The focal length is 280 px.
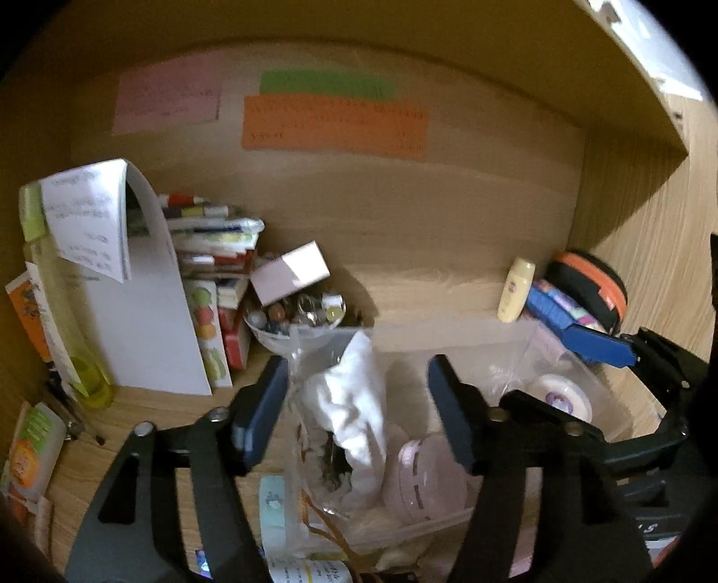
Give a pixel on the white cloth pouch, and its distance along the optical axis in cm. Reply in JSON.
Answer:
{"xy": [355, 404], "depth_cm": 13.1}

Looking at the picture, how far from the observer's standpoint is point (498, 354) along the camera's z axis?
266 millimetres

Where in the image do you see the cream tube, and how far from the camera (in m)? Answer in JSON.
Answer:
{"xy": [516, 289], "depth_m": 0.358}

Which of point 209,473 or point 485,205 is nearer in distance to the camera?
point 209,473

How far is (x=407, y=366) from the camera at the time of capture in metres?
0.249

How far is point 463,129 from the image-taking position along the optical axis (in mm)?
284

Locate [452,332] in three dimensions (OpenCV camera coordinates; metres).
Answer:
(0.086, 0.039, 0.241)

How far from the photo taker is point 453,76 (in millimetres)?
247

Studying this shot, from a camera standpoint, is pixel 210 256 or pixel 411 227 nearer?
pixel 210 256

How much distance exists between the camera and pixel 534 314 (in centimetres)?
35.4

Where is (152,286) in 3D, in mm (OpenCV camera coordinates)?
(-157, -3, 168)

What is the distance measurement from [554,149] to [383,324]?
1.284ft

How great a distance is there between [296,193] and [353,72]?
15.4 centimetres

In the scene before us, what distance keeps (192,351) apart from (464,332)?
246 millimetres

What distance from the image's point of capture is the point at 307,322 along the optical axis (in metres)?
0.254

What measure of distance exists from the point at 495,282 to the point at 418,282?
138mm

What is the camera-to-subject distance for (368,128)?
0.268m

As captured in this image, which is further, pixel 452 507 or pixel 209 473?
pixel 452 507

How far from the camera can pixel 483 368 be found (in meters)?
0.272
